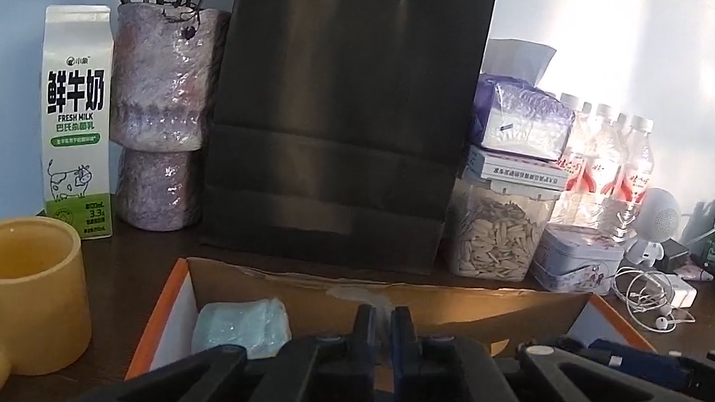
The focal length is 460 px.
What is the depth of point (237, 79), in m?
0.417
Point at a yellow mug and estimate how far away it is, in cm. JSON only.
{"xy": [24, 316], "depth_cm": 20.5}
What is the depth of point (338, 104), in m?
0.438
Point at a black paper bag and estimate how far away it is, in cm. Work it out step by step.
Position in the image: (355, 51)
Opposite edges: (222, 60), (471, 111)
Apparent size = √((471 − 222)² + (111 − 60)²) = 254 px
True size ≈ 24.9 cm
Distance = focal length × true size ÷ apparent size = 460 × 24.9 ÷ 254 = 45.1 cm
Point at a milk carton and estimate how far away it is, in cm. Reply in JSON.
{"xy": [75, 84], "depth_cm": 33.8}
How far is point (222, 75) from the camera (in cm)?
41.2
